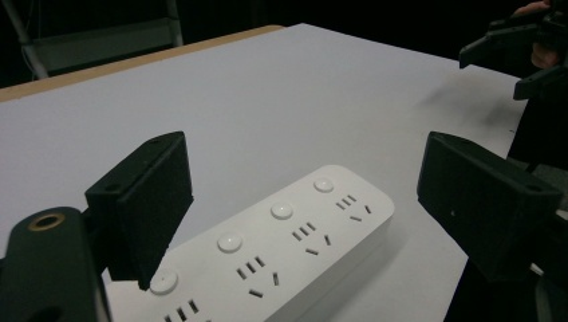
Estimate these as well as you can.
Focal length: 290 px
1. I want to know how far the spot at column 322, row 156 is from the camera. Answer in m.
0.306 m
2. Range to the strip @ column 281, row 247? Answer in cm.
17.9 cm
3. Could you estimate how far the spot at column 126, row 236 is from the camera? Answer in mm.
69 mm
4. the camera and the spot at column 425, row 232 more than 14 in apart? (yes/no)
no
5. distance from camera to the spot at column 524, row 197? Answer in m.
0.066 m
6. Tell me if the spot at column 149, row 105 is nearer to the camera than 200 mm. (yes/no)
no
